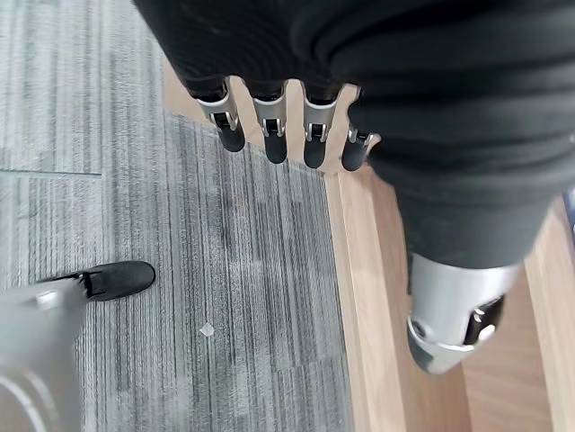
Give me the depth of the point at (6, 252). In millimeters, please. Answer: It's 451 mm away.
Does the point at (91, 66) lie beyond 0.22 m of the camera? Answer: Yep.
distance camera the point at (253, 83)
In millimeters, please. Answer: 99 mm, roughly.
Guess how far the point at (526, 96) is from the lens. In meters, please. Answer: About 0.041 m from the camera.
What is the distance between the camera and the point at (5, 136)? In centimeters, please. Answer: The depth is 47.2 cm.
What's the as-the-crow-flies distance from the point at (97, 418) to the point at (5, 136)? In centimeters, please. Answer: 50.1 cm or so.
